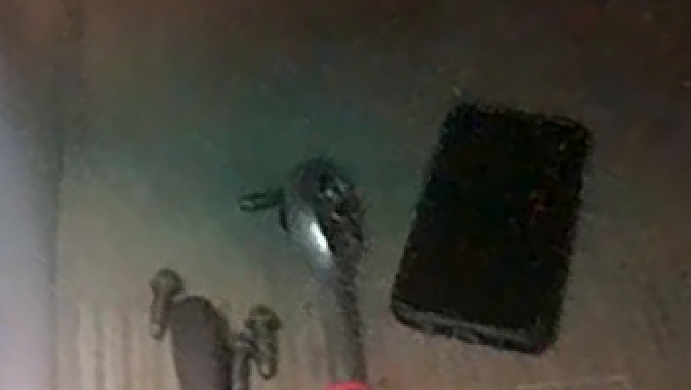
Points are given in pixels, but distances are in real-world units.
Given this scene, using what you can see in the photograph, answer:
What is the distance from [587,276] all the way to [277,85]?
209 mm

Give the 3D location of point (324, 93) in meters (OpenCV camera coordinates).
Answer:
(-0.012, -0.059, 0.708)

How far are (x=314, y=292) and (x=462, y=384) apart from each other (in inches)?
3.45

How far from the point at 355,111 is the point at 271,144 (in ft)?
0.173

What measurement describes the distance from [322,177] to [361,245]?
0.135 feet

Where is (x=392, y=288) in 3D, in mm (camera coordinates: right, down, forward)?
(24, 48, 618)

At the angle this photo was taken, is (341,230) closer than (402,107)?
Yes

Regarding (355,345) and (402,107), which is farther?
(402,107)

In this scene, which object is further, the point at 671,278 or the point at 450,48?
the point at 450,48

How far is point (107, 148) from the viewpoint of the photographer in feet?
2.203

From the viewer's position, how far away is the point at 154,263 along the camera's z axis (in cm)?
62.4

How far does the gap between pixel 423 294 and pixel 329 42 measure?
0.173 metres

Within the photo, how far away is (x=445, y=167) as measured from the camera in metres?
0.678

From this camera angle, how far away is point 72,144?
0.661 meters

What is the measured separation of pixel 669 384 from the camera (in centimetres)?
58.1

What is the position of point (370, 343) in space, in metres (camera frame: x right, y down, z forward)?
(0.012, 0.074, 0.595)

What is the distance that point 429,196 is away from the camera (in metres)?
0.661

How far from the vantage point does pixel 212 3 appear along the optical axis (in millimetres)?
697

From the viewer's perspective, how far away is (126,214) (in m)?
0.641

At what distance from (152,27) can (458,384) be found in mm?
274

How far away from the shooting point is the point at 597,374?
58.7 cm
